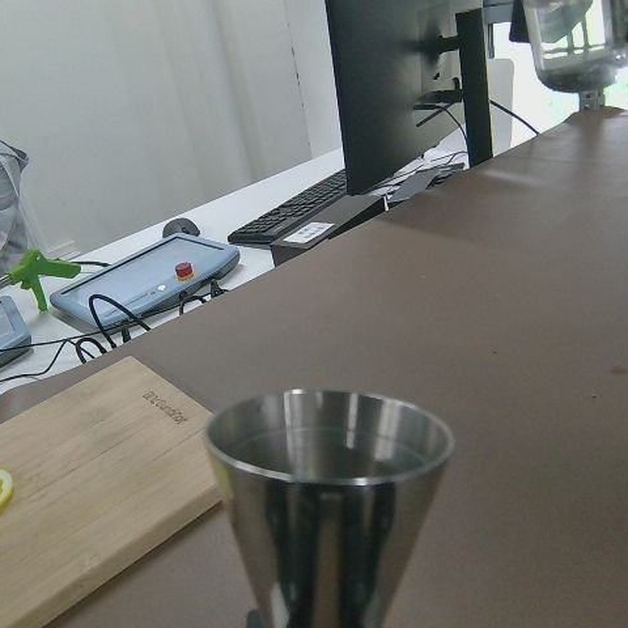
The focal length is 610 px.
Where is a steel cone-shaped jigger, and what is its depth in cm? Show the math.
Location: (298, 509)
Opposite edges: (225, 508), (427, 508)
Apparent size = 427 - 225 = 202 px
Real size: about 3.5 cm
Distance = focal length * real size / apparent size = 610 * 3.5 / 202 = 10.6 cm
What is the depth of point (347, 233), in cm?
85.5
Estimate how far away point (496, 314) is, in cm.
59.1
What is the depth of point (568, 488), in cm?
39.1
